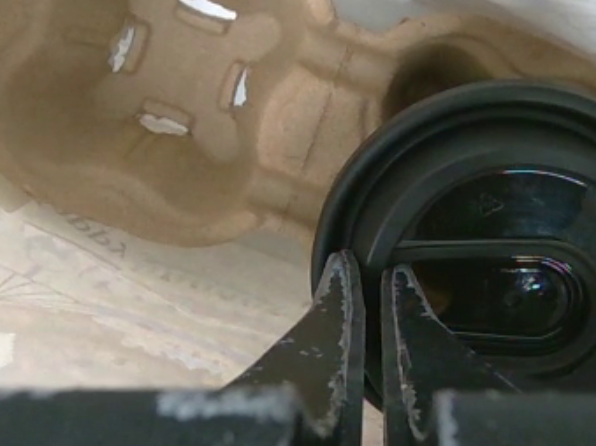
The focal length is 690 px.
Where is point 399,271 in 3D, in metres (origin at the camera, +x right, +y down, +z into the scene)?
(0.020, 0.009, 0.134)

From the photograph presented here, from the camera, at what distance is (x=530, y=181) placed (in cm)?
13.1

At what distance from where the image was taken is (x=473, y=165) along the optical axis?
13.0 cm

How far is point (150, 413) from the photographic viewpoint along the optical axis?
0.04 metres

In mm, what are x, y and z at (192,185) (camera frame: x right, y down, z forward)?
(-34, -13, 229)

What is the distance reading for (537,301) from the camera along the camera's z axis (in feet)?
0.46

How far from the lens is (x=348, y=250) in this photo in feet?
0.48

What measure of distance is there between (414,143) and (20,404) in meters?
0.11

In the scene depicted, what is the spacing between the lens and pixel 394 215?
133 millimetres

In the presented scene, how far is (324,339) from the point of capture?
0.324 ft

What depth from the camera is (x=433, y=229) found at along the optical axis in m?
0.14

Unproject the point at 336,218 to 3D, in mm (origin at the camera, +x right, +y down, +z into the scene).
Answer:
(8, -1, 145)

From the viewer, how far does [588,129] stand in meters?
0.14
